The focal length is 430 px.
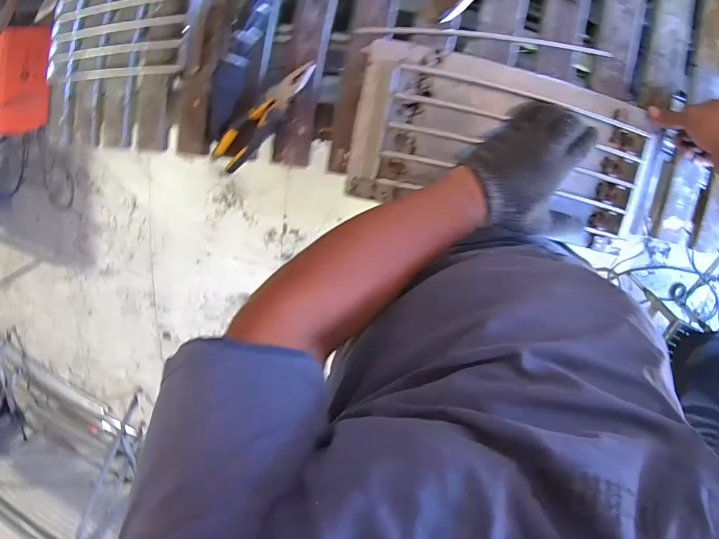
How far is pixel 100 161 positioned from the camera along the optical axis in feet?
4.982

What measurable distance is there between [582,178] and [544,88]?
0.126 m

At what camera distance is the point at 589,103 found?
0.446 metres

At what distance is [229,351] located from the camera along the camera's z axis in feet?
0.908

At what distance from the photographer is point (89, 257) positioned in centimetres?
173.9

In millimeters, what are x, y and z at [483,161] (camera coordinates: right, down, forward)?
(130, -117, 432)

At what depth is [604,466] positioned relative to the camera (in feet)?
0.633

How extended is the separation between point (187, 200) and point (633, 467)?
164.9 centimetres

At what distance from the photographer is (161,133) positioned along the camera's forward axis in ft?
1.809

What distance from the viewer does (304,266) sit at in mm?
361

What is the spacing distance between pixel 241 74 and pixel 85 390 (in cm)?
245.8

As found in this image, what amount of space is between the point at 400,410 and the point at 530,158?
29.9cm

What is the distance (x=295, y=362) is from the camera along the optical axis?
0.922 feet

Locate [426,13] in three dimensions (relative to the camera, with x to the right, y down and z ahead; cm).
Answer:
(6.8, -30.9, 44.3)

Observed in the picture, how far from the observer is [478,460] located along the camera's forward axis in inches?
8.35

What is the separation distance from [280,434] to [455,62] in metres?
0.439

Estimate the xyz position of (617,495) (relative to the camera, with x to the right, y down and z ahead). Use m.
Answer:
(0.131, 0.122, 0.172)
